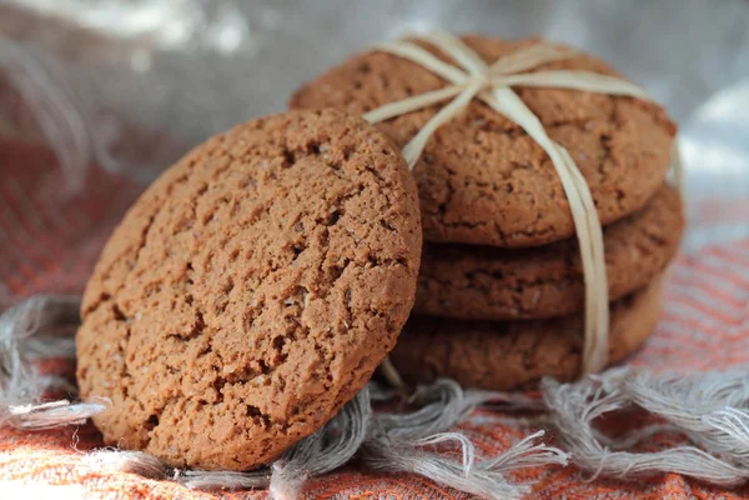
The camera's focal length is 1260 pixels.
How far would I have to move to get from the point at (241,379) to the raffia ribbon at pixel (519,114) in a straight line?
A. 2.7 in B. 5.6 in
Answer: A
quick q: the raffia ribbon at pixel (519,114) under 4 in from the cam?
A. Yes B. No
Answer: B
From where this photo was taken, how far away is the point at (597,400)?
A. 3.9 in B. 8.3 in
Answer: B
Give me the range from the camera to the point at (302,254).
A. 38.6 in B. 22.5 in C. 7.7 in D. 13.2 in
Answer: C
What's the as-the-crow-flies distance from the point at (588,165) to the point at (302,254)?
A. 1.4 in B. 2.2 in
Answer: B
